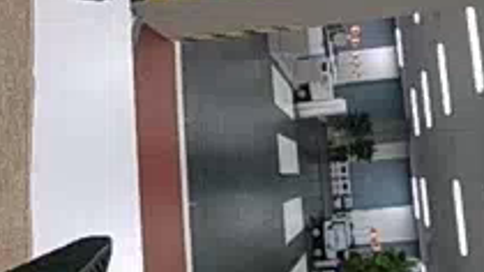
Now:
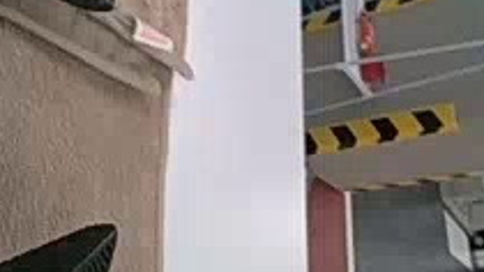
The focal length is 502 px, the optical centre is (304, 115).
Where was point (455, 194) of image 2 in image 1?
[282, 50]
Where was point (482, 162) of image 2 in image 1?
[303, 17]
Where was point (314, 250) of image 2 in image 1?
[144, 95]
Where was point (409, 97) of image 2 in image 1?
out of view
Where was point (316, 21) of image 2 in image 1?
out of view
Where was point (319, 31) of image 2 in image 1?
out of view
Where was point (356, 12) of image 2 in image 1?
out of view
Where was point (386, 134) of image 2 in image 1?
out of view
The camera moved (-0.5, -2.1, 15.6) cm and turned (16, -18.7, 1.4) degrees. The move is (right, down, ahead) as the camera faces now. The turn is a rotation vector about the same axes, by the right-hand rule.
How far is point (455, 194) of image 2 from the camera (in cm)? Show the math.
Match in image 1: (282, 50)
Lens distortion: small
With the camera's turn undone = (282, 50) rotated by (-16, 18.7, -1.4) degrees = (451, 191)
Parallax in x = 451 - 455 = -4 px, too small to triangulate
Estimated depth ≈ 662.1 cm
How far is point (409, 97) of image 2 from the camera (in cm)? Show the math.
Match in image 1: out of view, so can't triangulate
Estimated depth ≈ 214.3 cm
